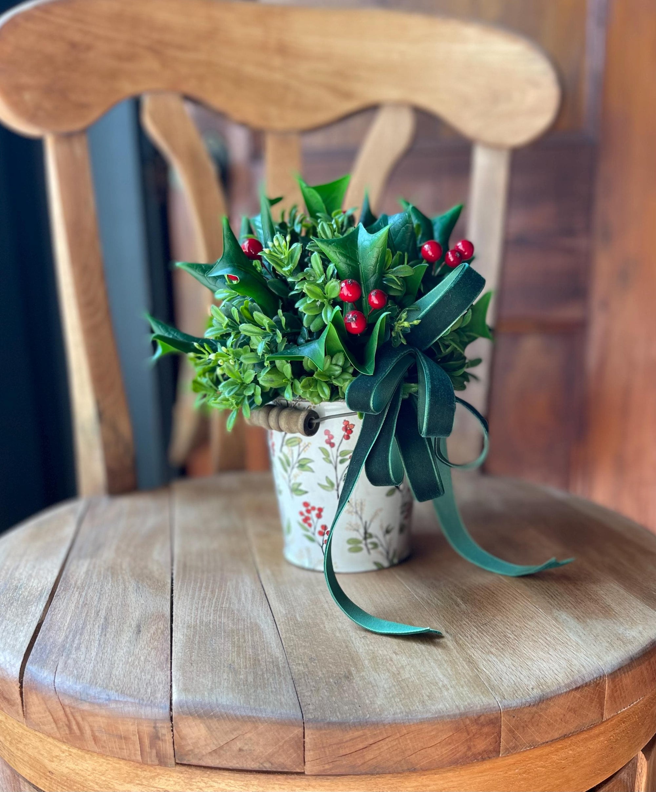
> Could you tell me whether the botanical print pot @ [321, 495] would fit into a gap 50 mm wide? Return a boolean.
false
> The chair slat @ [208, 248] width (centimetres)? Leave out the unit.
3.9
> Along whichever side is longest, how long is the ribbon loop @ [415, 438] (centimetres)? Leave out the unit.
23.7
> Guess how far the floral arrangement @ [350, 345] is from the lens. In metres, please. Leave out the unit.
0.686
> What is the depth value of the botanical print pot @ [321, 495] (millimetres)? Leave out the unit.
740
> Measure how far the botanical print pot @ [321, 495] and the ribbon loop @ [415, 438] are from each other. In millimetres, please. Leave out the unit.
88
